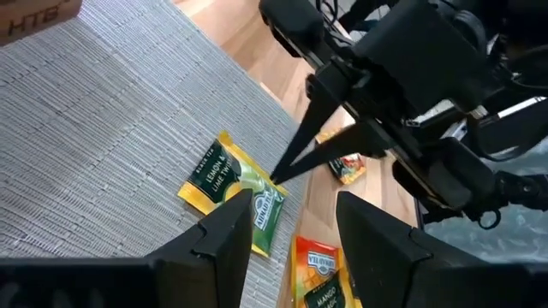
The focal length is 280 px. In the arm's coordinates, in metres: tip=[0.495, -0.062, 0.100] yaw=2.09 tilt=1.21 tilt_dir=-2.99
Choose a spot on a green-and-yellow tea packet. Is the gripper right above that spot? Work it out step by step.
Green-and-yellow tea packet: at (233, 185)
Where the gripper would land: (191, 262)
Offset right in the image ≈ 0.017 m
Offset up in the image ≈ 0.057 m
Image right, in the arm's axes = (cos(yaw), sin(yaw)) = (cos(2.09), sin(2.09)) = (-0.496, 0.868)
Image up, in the arm's axes = (-sin(yaw), cos(yaw)) = (-0.868, -0.496)
Move = offset right × image right + offset up × image up = 0.017 × (-0.496, 0.868) + 0.057 × (-0.868, -0.496) = (-0.058, -0.014) m
Goal = tip + move = (0.495, -0.062) + (-0.058, -0.014) = (0.437, -0.076) m
Length of the move = √((-0.058)² + (-0.014)²) = 0.060 m
Lined up (within 0.02 m)? 0.060 ≥ 0.02, so no
